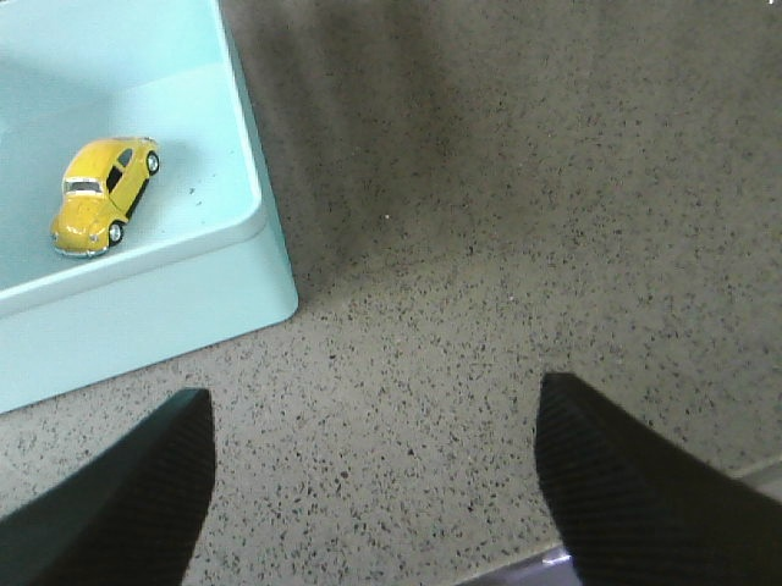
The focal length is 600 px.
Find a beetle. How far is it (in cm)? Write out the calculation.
Position in the image: (105, 197)
Endpoints: (66, 255), (128, 138)
Size in pixels = √((128 - 66)² + (255 - 138)²) = 132 px
True size ≈ 9.4 cm
Depth = focal length · true size / size in pixels = 600 · 9.4 / 132 = 42.7 cm
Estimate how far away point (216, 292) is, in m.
0.315
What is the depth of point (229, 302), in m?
0.326
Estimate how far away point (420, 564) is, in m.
0.275
